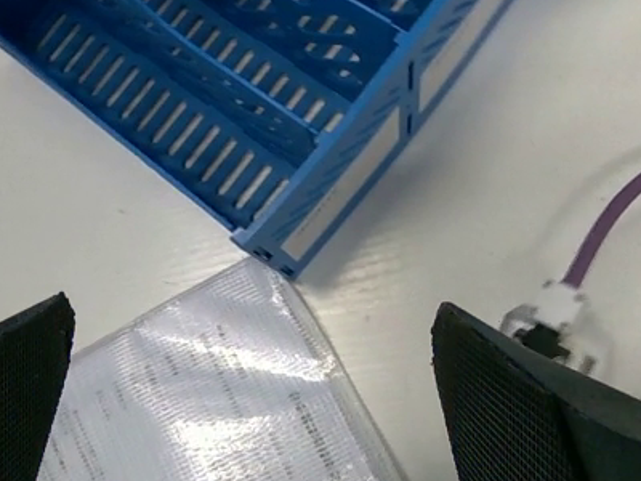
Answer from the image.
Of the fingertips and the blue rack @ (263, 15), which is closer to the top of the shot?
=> The blue rack @ (263, 15)
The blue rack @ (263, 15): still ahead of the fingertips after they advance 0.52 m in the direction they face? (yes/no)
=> No
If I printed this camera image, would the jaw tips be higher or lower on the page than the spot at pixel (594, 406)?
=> Higher
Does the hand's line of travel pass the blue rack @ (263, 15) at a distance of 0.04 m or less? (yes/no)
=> No
